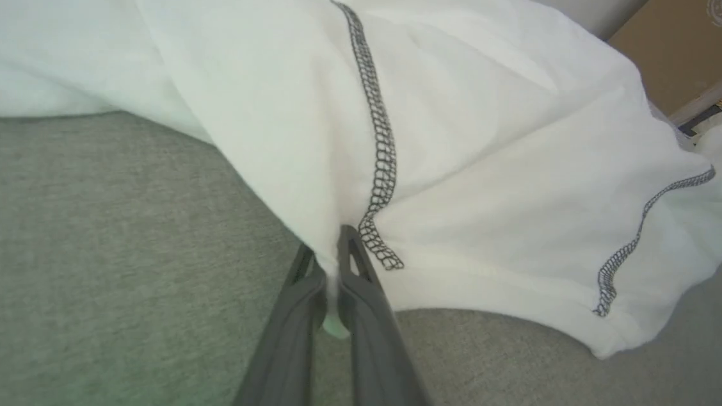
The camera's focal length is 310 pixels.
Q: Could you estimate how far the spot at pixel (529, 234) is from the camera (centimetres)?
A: Looks like 15.7 cm.
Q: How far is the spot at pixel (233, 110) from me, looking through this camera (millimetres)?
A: Depth: 109 mm.
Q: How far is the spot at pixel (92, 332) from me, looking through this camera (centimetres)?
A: Approximately 8.3 cm.
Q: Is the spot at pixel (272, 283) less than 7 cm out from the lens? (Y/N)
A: N
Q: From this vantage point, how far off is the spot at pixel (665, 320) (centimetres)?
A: Estimated at 17.7 cm.
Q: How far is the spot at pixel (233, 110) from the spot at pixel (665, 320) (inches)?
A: Roughly 9.8 in in a straight line.
